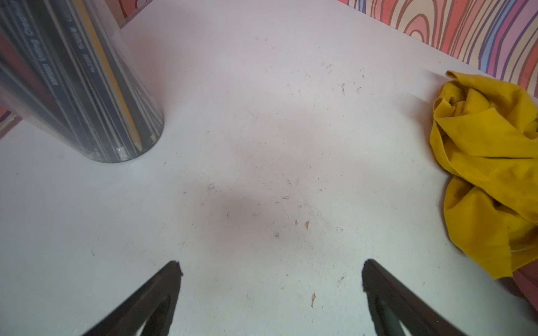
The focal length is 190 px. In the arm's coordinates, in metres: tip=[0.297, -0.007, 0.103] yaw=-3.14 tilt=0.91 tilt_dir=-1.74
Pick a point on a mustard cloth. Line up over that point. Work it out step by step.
Mustard cloth: pixel (484, 130)
Spot straight below the gripper: (246, 265)
Offset right in the picture ≈ 0.243 m
Offset up in the picture ≈ 0.123 m
Picture right, in the arm's axes = (cos(yaw), sin(yaw)) = (cos(-3.14), sin(-3.14)) = (-1.000, -0.002)
Picture up, in the arm's axes = (-sin(yaw), cos(yaw)) = (0.002, -1.000)
Move = offset right × picture right + offset up × picture up = 0.243 × (-1.000, -0.002) + 0.123 × (0.002, -1.000) = (-0.243, -0.123) m
New position = tip + move = (0.297, -0.007) + (-0.243, -0.123) = (0.054, -0.130) m
Length of the move = √((-0.243)² + (-0.123)²) = 0.272 m
Lined up to begin with (within 0.02 m)? 0.272 ≥ 0.02, so no
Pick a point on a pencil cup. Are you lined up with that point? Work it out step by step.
Pencil cup: pixel (71, 85)
Spot straight below the gripper: (246, 265)
Offset right in the picture ≈ -0.124 m
Offset up in the picture ≈ 0.099 m
Picture right, in the arm's axes = (cos(yaw), sin(yaw)) = (cos(-3.14), sin(-3.14)) = (-1.000, -0.002)
Picture up, in the arm's axes = (-sin(yaw), cos(yaw)) = (0.002, -1.000)
Move = offset right × picture right + offset up × picture up = -0.124 × (-1.000, -0.002) + 0.099 × (0.002, -1.000) = (0.124, -0.099) m
New position = tip + move = (0.297, -0.007) + (0.124, -0.099) = (0.421, -0.106) m
Length of the move = √(0.124² + (-0.099)²) = 0.159 m
Lined up (within 0.02 m)? 0.159 ≥ 0.02, so no
